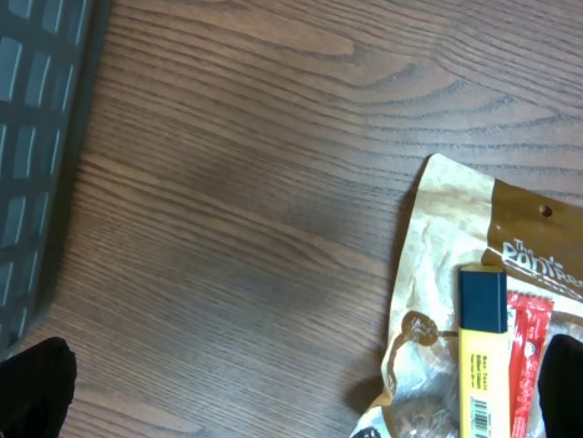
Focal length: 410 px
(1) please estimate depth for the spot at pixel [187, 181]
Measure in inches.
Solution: Roughly 10.6 in from the viewpoint.
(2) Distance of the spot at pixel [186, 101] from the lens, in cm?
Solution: Roughly 26.3 cm.
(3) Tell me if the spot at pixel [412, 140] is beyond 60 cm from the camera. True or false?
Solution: False.
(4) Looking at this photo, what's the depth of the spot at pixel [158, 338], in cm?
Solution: Estimated at 28.7 cm.
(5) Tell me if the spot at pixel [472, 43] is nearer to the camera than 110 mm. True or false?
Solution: False.
